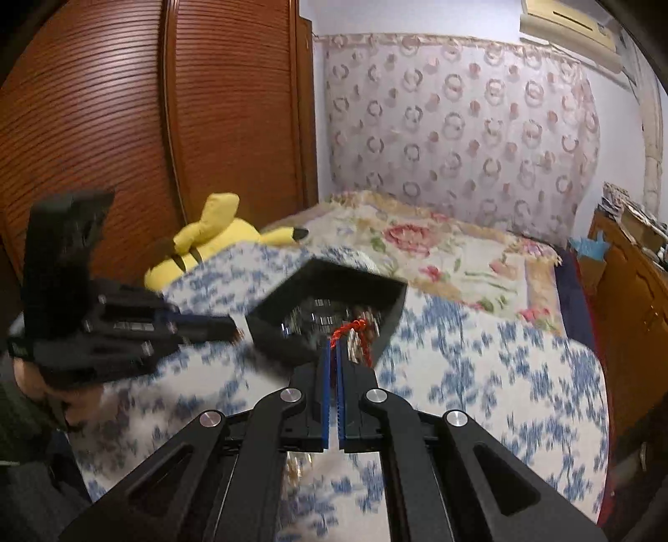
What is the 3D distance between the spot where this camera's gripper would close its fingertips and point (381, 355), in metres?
0.147

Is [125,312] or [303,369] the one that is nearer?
[303,369]

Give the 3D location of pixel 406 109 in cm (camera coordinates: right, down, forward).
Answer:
(57.8, -133.7, 162.0)

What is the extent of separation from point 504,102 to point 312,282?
6.521 feet

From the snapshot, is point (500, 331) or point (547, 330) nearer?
point (500, 331)

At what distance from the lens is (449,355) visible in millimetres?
257

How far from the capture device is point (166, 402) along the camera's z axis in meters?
0.215

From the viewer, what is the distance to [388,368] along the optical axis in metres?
0.252

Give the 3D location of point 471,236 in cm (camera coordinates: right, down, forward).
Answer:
(68.5, -22.0, 112.2)

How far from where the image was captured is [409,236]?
1.124 metres

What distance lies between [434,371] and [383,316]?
91 millimetres

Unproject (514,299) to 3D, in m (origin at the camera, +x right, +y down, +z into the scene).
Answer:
(0.628, 0.063, 0.728)

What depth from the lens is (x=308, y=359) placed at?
22.1 centimetres

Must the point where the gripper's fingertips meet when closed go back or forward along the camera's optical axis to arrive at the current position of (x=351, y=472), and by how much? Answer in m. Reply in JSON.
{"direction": "forward", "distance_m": 0.038}

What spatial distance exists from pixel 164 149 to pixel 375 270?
2.897ft

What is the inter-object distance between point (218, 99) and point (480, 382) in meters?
1.149

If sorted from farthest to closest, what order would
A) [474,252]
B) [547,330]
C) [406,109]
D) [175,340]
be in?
[406,109], [474,252], [547,330], [175,340]

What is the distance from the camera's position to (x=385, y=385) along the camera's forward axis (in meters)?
0.236

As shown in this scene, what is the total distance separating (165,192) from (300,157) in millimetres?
766

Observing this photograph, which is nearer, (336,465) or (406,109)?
(336,465)

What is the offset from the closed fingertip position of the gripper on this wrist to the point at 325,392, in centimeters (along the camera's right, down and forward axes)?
(-0.4, 0.2, -4.7)

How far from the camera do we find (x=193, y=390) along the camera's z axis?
0.759 ft

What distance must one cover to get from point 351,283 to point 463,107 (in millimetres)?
1918

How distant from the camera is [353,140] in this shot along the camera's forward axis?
6.519 feet

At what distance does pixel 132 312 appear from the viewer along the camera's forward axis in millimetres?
150

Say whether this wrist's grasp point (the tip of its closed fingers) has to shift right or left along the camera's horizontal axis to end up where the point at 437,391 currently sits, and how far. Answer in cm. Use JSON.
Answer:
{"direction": "right", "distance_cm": 10.2}

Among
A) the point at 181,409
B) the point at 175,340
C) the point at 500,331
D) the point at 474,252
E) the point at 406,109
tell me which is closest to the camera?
the point at 175,340
